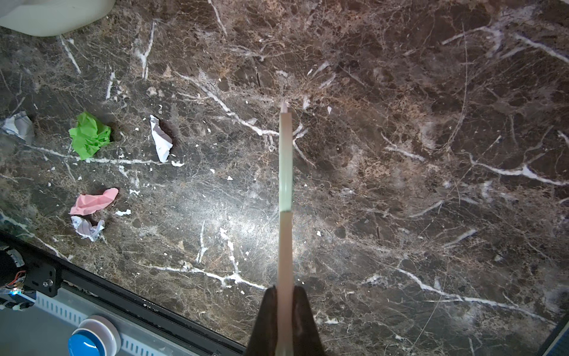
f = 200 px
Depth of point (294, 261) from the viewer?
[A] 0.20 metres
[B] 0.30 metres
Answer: B
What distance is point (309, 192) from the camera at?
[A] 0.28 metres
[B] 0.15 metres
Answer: A
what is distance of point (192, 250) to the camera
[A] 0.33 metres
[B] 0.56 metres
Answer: A
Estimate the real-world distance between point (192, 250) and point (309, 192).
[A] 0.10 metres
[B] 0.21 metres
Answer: B
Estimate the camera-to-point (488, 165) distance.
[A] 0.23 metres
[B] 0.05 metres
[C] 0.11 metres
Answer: A
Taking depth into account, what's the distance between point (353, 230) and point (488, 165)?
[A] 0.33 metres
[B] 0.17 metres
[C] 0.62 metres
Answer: B
